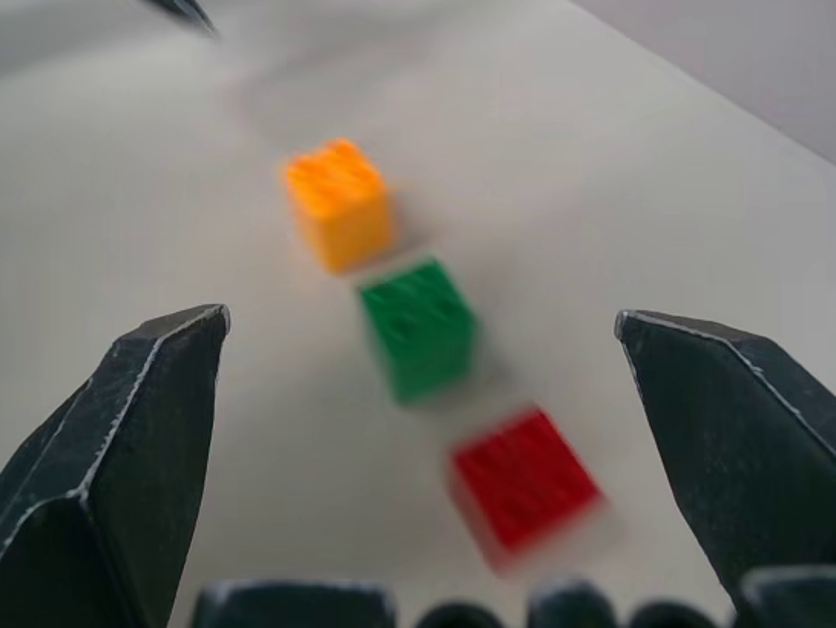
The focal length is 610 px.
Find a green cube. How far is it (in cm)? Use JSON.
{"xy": [424, 327], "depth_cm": 19.2}
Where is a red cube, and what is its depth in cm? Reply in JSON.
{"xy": [519, 482], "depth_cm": 17.1}
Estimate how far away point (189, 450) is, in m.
0.079
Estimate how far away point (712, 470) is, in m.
0.078
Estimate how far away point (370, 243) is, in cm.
23.8
